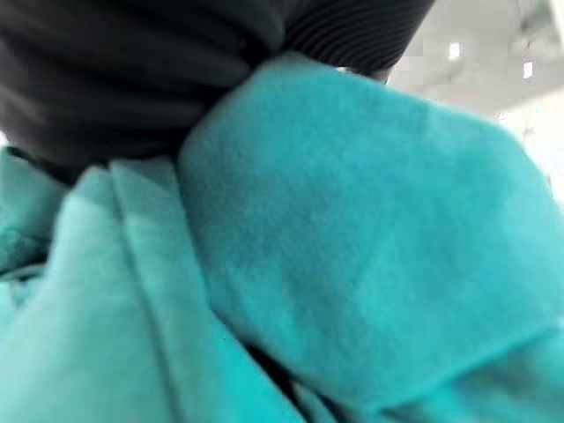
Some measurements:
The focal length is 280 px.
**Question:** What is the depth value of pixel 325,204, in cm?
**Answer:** about 7.5 cm

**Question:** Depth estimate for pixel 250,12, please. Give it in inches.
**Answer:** about 2.5 in

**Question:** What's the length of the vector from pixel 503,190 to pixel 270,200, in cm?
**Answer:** about 6.4 cm

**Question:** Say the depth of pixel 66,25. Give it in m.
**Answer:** about 0.073 m

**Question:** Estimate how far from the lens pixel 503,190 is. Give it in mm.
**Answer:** about 76 mm

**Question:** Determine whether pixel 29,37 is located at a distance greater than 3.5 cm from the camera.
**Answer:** yes

